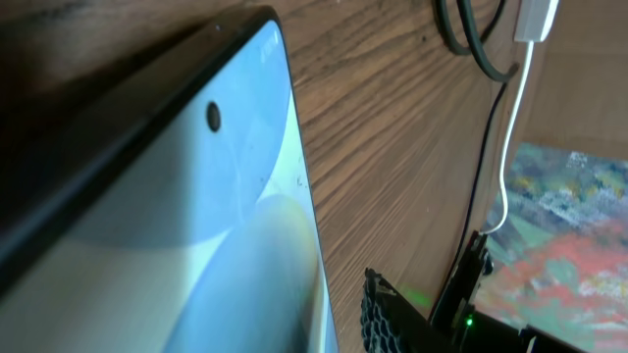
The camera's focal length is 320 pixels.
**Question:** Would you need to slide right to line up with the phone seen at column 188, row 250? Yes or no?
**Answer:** No.

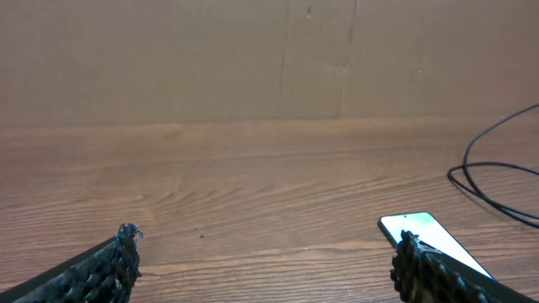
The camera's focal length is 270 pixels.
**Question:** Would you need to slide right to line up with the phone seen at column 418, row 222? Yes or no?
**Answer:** Yes.

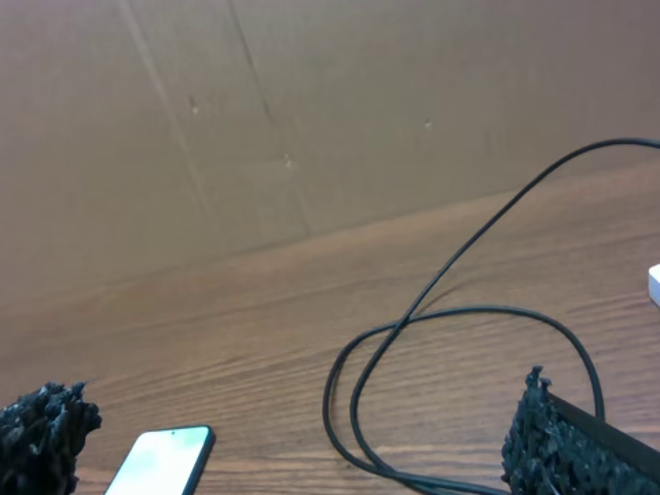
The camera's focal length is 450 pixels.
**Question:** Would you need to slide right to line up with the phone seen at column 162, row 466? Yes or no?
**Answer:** No.

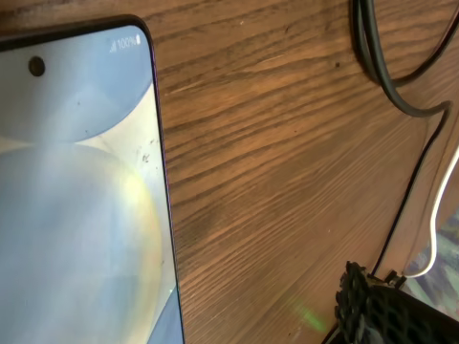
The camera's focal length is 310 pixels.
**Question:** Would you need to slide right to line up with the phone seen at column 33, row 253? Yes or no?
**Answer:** No.

